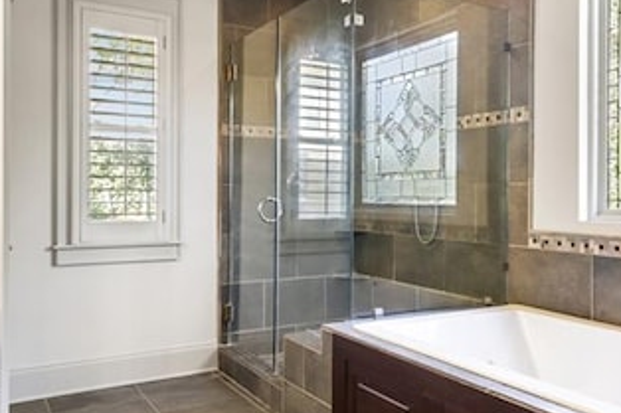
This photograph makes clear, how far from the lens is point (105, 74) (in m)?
3.29

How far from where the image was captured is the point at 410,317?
2.68 meters

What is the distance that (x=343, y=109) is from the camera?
3.41 metres

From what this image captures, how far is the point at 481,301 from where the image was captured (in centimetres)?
311

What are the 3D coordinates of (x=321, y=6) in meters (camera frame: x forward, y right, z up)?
(3.39, 0.06, 1.17)

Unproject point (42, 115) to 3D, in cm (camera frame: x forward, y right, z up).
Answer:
(314, -143, 49)

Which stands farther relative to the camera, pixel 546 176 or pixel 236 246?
pixel 236 246

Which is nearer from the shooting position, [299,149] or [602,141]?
[602,141]

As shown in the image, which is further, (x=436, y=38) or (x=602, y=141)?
(x=436, y=38)

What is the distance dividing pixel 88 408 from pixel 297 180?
1659mm

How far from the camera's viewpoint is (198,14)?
3549mm

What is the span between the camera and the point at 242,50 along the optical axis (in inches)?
145

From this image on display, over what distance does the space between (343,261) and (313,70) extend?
3.77 feet

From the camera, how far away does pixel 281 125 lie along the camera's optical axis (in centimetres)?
359

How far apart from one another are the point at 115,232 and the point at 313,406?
1.55 meters

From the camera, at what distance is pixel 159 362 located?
11.5 ft

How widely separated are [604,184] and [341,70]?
152 centimetres

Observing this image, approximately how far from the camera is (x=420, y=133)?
3.41 metres

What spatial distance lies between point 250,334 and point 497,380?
6.74 ft

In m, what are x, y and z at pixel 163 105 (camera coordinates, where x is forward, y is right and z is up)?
(3.45, -0.87, 0.60)

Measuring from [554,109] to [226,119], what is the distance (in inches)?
75.4
